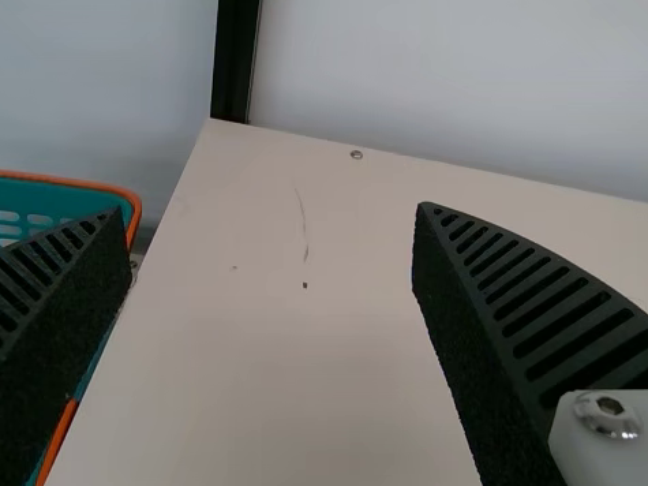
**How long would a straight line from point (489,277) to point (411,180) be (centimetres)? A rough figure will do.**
48

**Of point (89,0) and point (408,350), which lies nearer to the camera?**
point (408,350)

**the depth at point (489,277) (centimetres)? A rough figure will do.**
10

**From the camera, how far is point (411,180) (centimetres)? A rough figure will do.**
57

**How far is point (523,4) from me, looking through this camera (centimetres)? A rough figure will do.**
54

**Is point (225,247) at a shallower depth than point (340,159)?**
Yes.

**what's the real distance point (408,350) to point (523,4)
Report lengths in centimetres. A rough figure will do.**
38

